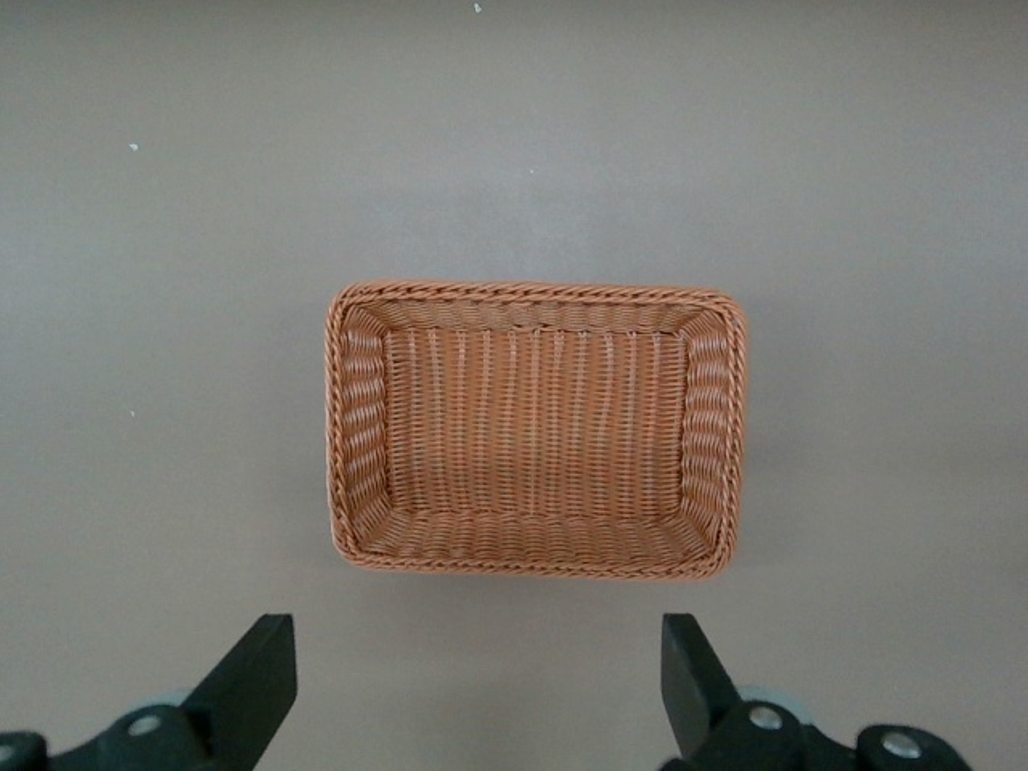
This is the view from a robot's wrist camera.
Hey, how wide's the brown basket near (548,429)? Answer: 33.7cm
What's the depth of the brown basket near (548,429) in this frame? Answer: 57.4cm
